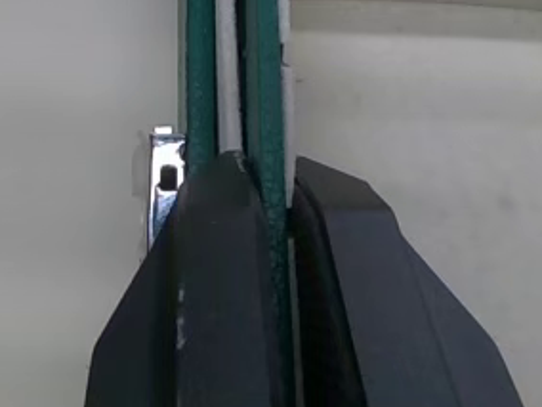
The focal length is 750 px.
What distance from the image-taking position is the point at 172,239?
2.95 inches

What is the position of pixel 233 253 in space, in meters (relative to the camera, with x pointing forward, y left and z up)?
(0.072, 0.004, -0.005)

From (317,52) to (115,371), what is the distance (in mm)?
68

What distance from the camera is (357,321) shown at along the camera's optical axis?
6.7 centimetres

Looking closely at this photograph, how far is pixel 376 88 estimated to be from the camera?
11.8cm

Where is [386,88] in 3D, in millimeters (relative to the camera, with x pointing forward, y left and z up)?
(118, -18, 18)

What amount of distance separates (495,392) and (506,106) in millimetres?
66

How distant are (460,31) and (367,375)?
7.8 cm

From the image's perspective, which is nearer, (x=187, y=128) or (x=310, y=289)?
(x=310, y=289)

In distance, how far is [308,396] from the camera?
0.073 m

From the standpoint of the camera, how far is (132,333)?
69 mm

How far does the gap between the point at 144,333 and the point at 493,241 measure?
0.205 ft

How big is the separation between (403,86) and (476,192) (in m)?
0.020

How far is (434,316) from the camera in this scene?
0.229 ft

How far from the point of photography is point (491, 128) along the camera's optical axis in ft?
0.392

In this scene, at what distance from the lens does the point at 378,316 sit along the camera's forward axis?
0.068 meters

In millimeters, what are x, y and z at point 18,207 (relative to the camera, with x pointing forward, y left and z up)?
(160, 55, -1)

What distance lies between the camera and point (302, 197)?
8.6cm

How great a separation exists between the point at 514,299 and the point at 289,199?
4.0 centimetres
